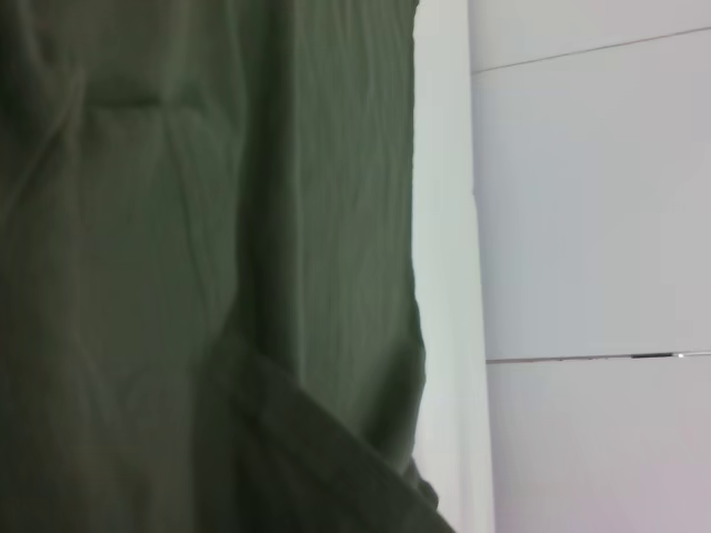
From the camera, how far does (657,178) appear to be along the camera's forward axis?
2.605 feet

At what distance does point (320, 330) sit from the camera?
1.020 feet

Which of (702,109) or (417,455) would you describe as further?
(702,109)

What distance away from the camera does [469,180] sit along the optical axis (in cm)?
80.7

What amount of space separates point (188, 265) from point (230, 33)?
0.332 feet

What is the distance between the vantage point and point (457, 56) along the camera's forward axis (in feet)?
2.596

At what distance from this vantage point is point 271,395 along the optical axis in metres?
0.225

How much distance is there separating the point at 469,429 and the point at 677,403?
251 millimetres

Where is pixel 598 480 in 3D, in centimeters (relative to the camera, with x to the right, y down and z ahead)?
(27.3, 22.8, 74.6)

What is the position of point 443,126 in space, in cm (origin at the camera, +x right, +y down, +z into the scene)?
(9.5, -14.5, 67.6)

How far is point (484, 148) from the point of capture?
87.8 cm

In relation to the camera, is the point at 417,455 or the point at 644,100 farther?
the point at 644,100

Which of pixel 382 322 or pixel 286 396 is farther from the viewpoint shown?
pixel 382 322

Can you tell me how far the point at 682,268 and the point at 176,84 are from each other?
69.8 centimetres

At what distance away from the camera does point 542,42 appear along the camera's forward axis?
0.882 m

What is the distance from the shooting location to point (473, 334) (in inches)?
28.58

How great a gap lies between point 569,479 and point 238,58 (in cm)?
65.6
